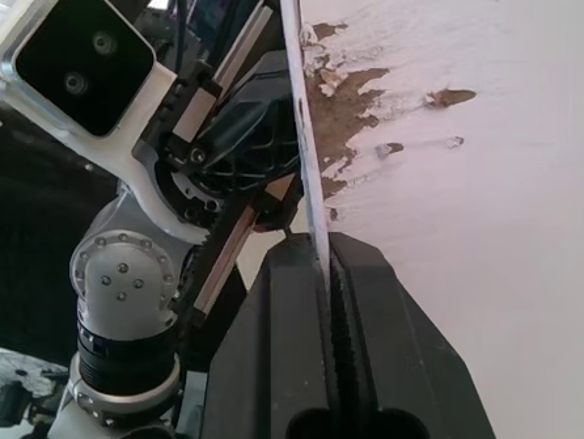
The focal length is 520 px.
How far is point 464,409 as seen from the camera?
0.06 m

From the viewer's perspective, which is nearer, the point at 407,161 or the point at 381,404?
the point at 381,404

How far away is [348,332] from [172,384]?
277mm

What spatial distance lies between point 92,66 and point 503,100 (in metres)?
0.13

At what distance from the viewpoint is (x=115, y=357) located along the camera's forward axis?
293mm

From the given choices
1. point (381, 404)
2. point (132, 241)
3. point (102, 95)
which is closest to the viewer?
point (381, 404)

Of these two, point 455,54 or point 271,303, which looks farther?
point 455,54

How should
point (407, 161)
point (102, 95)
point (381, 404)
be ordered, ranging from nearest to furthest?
point (381, 404) < point (407, 161) < point (102, 95)

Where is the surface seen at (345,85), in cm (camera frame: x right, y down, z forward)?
(1.3, -3.2, 12.3)

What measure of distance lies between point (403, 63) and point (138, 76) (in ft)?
0.31

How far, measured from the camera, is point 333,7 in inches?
4.95

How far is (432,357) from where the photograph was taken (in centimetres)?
6.8

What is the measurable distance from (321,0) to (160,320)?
20.7cm

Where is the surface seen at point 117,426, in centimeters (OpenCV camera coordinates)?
(-10.6, 12.5, 31.0)

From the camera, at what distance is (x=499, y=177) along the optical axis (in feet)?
0.41

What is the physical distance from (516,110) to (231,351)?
10.2cm

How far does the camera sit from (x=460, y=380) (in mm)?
67

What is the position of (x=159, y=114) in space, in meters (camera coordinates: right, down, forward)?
(-0.047, -0.037, 0.178)

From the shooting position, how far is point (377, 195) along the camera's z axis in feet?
0.39

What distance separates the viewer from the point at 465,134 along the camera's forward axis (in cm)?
12.8

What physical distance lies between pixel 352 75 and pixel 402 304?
0.07 m

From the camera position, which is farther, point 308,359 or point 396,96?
point 396,96

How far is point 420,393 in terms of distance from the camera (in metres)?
0.06
